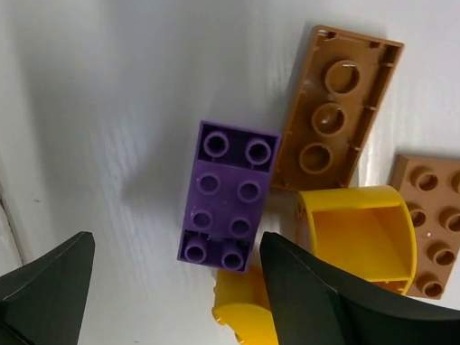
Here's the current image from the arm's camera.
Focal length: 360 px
Input: Say the yellow curved lego at [358, 229] is blown rightward. Does it drift toward the middle or the edge of the image?
Output: The edge.
Input: If the image were rotated 180 degrees, which side would the yellow curved lego at [358, 229] be on, right or left?
Output: Left.
Input: Hand placement for shoving the brown lego at [350, 66] away from the gripper: right or left side of it, from the camera's view?
Output: Left.
Input: Sweeping upward from the bottom border of the picture, would the brown lego at [350, 66] be reached after the yellow curved lego at [358, 229]?
Output: Yes.
Input: If this photo were rotated 180 degrees, would the brown lego at [350, 66] end up right of centre?
Output: No.
